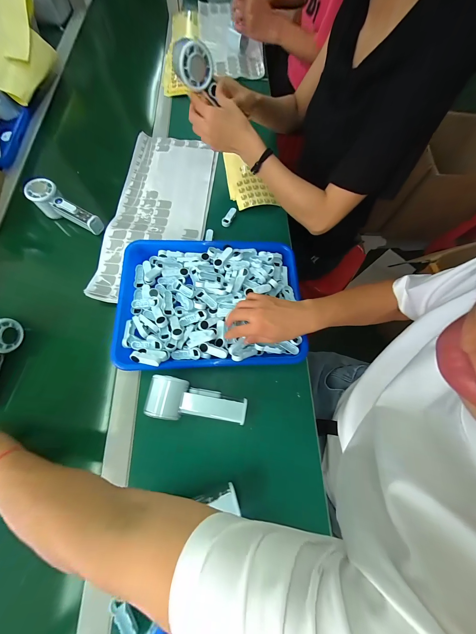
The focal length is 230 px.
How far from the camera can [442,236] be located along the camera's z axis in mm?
1313

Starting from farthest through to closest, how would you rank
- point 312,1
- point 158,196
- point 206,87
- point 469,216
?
point 469,216 > point 312,1 > point 158,196 > point 206,87

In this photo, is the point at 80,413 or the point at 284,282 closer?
the point at 284,282

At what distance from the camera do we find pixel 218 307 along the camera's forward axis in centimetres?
41.0

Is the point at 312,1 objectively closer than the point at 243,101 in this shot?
No

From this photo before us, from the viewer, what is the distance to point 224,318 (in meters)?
0.420

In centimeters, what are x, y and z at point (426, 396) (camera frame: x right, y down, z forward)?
(18.3, 7.7, 22.0)

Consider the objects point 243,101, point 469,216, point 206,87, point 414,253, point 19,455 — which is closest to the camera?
point 19,455

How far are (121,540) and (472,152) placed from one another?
1.701m

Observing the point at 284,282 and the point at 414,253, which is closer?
the point at 284,282

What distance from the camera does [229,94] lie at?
1.377 ft

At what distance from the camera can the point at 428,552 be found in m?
0.122

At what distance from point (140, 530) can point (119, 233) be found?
18.86 inches

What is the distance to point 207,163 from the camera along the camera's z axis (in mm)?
584

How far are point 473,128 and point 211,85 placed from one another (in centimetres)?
129.9

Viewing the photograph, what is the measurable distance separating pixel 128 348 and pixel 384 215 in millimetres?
1469

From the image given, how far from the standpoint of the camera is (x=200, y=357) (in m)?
0.390

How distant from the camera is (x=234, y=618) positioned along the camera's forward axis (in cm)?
12.0

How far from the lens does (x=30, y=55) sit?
0.552 meters

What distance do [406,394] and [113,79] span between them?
147.9 centimetres

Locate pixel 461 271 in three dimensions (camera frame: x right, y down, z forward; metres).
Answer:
(0.273, -0.056, 0.278)

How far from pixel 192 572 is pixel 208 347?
0.892 ft

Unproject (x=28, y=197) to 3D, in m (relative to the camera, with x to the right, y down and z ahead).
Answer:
(-0.413, -0.237, 0.449)
